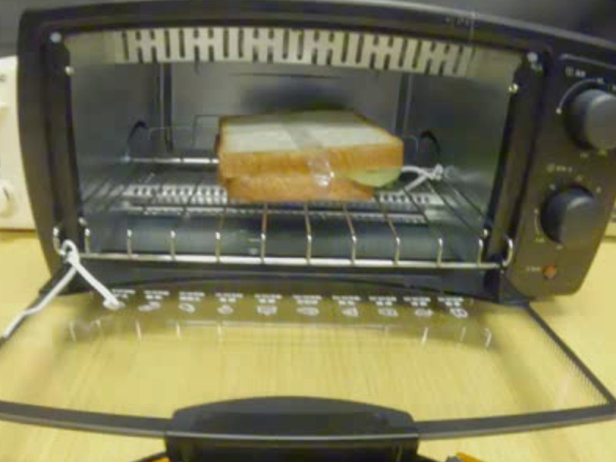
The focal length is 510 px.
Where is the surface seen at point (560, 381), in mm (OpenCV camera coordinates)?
(135, 89, 240)

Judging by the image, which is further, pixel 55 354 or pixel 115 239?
pixel 115 239

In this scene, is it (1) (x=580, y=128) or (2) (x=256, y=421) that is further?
(1) (x=580, y=128)

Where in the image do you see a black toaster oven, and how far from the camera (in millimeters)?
(580, 165), 264 millimeters

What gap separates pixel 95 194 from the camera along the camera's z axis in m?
0.291

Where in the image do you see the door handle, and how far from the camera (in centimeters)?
[291, 432], 14.7 centimeters

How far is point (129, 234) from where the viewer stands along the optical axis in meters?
0.304

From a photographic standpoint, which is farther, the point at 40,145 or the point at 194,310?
the point at 194,310

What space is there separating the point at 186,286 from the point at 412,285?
13.5cm

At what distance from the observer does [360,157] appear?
0.933ft

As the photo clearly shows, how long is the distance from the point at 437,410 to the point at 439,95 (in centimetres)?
27.0

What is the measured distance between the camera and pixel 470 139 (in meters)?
0.319

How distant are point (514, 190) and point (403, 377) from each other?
13.6 cm

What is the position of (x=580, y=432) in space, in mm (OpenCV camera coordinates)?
(131, 107, 203)

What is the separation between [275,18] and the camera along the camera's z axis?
0.227 m

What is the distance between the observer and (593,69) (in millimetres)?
239

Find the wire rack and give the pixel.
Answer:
[280,227]

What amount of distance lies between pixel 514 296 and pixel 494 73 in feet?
0.509

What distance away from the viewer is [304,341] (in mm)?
275

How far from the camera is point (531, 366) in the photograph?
254mm
